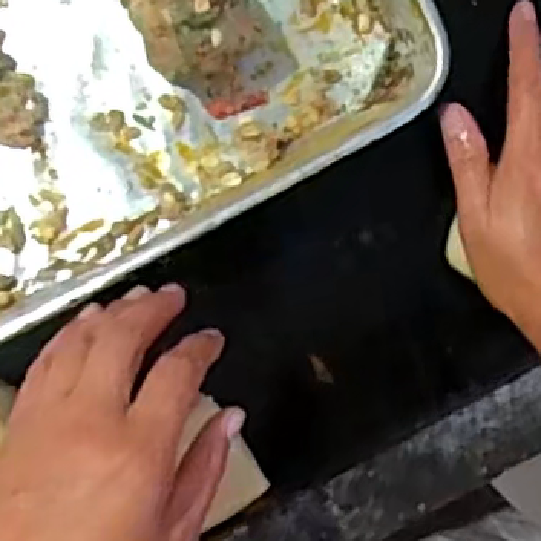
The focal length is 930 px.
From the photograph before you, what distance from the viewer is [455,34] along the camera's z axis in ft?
1.581

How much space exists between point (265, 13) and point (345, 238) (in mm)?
126

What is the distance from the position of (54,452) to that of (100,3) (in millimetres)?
223

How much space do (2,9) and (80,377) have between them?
196 millimetres

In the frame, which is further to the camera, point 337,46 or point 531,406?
point 531,406

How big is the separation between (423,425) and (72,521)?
22.6 centimetres

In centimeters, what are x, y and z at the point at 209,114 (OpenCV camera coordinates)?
(-3.1, -7.8, 46.4)

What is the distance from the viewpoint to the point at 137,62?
0.459 meters

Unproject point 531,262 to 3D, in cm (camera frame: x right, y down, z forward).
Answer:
(12.6, -0.4, 44.3)

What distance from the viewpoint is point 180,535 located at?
1.239 feet

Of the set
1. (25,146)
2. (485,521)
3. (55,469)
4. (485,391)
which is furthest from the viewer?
(485,521)

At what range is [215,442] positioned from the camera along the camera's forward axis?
40.4 cm

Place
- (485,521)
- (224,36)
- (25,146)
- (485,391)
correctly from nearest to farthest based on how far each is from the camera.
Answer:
(224,36) → (25,146) → (485,391) → (485,521)

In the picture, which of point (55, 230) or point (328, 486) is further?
point (328, 486)

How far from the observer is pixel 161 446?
0.368 metres

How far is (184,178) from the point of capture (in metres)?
0.463

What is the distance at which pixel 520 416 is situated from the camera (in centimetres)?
52.8

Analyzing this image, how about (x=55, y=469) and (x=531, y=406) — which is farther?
(x=531, y=406)

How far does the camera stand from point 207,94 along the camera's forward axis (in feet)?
1.512

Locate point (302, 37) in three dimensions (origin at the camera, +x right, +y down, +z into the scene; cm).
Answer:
(1.6, -11.8, 46.6)

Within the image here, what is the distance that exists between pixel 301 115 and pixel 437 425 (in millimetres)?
194

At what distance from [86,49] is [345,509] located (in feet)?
0.931

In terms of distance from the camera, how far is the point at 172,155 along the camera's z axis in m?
0.464
